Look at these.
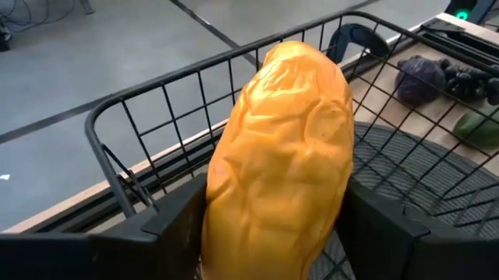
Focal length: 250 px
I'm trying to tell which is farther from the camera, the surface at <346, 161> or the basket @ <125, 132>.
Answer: the basket @ <125, 132>
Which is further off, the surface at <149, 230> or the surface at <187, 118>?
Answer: the surface at <187, 118>
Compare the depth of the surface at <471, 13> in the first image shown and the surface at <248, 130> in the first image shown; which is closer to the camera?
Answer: the surface at <248, 130> in the first image shown
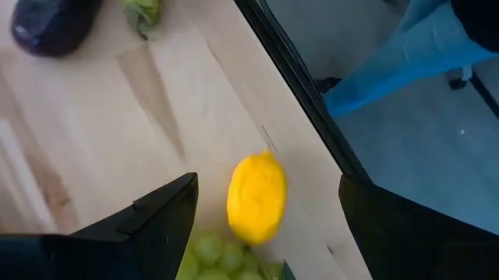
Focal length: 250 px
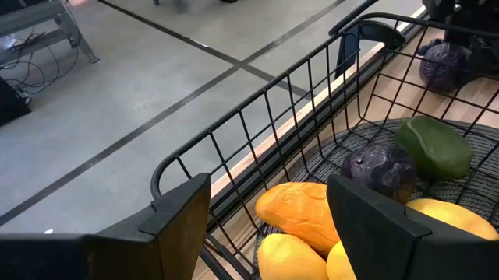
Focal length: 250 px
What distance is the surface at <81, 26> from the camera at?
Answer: 290.8 centimeters
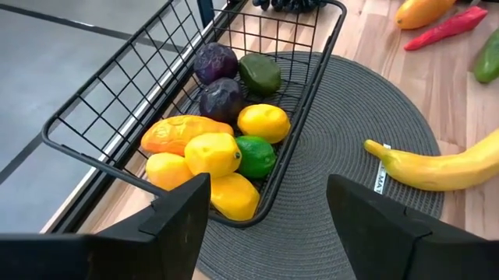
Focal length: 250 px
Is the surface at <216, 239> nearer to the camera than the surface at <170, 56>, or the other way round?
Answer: the surface at <216, 239>
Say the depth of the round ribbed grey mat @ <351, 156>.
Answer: 32.2 centimeters
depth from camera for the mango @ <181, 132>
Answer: 30.7 centimeters
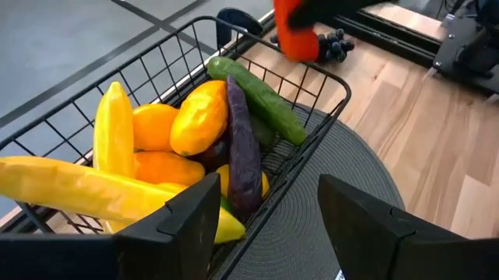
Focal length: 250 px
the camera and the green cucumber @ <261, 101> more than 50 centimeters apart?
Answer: no
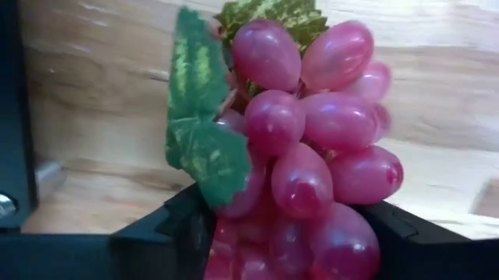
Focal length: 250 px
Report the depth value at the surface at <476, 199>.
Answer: 12.5 centimeters
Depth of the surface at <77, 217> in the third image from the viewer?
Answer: 123.5 centimeters
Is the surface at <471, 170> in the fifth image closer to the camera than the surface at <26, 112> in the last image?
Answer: no
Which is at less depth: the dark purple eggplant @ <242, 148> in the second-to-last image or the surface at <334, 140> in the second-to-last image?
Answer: the dark purple eggplant @ <242, 148> in the second-to-last image
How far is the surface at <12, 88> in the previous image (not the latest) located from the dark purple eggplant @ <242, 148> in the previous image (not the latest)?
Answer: 188.4 centimeters
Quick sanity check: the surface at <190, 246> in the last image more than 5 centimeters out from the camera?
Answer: yes
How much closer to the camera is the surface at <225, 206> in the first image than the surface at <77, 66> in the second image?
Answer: 14.0 centimeters
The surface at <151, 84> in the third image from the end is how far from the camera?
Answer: 155.3 centimeters
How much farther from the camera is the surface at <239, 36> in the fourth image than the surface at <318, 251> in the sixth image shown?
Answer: 40.6 centimeters
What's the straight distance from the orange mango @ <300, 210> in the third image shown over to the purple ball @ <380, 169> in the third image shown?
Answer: 8.1 centimeters
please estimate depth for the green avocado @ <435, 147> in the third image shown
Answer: 25.1 centimeters
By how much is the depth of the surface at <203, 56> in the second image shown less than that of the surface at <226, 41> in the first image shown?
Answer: 173.2 centimeters
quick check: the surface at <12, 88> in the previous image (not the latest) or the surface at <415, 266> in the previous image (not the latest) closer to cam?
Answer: the surface at <415, 266> in the previous image (not the latest)
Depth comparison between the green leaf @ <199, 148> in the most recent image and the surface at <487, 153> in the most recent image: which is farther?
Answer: the surface at <487, 153> in the most recent image
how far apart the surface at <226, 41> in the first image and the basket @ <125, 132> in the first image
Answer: 107.9 centimeters
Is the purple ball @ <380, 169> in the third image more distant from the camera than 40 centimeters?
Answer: no
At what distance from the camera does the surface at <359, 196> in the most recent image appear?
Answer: 7.5 centimeters
